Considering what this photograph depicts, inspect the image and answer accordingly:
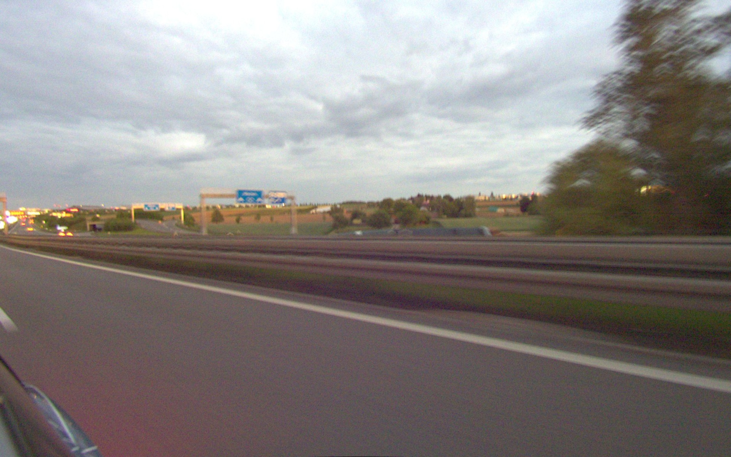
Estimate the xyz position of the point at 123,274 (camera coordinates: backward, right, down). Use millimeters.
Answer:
(-14011, -8732, 1693)

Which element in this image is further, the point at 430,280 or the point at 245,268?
the point at 245,268

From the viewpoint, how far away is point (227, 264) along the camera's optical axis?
11.2 meters

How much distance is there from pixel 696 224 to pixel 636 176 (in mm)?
15122

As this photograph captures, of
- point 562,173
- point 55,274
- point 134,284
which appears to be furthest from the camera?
point 562,173

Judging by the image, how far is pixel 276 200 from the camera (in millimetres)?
70077

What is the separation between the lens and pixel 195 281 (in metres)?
11.6

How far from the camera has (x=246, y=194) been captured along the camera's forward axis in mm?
66067

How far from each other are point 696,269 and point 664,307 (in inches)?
77.2

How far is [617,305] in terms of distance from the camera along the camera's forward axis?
5.16 meters

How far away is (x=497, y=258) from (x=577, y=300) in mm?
2694

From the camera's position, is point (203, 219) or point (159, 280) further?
point (203, 219)

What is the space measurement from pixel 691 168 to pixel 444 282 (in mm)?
45121

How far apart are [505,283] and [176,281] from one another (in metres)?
9.76

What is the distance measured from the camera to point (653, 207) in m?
42.2

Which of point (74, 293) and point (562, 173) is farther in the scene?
point (562, 173)

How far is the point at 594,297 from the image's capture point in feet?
17.1

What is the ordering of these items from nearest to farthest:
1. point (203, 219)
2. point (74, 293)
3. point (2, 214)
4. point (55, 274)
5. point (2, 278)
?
1. point (74, 293)
2. point (2, 278)
3. point (55, 274)
4. point (203, 219)
5. point (2, 214)

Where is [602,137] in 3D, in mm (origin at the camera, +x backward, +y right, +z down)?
(-53778, 34400, -12299)

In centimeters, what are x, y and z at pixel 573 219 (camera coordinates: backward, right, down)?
(-3905, 2196, -82)

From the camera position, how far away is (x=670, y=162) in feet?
138

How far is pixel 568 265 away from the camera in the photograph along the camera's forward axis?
7959mm

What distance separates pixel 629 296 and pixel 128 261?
20.1m
